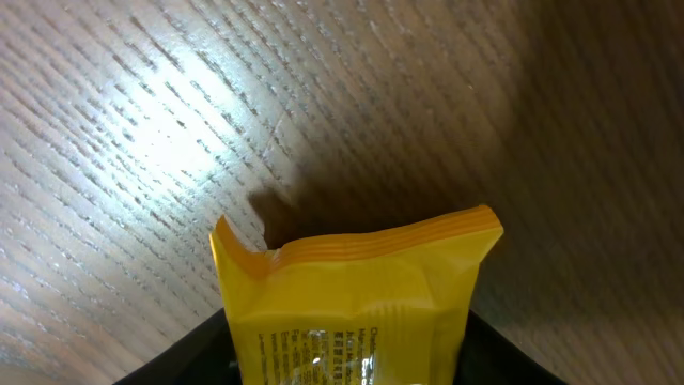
How far is the packet @ (353, 299) from where the picture was taken (millimeters)? Reply in plain English. Answer: Depth: 66 mm.
How far off is point (221, 22) from whoever took this picture (millimeters)? Reply in plain English. Answer: Approximately 68 mm.
What's the distance from my viewpoint to point (436, 149) (millimeters)? Reply in plain English. Answer: Around 77 mm.
Need depth of point (454, 345) from the camera. [millimeters] Reply in plain English. Answer: I'd estimate 71 mm.
Of point (589, 162) and point (125, 324), which one is farther from the camera? Reply in plain English. Answer: Point (125, 324) is the farther one.
I'm wondering how far point (125, 324) is from the packet @ (353, 299). [millimeters] Reply in plain English. Answer: 78 mm
From this vantage point, how far off is point (280, 230) (millimeters)? Reply in plain English. Answer: Point (280, 230) sits about 87 mm away.
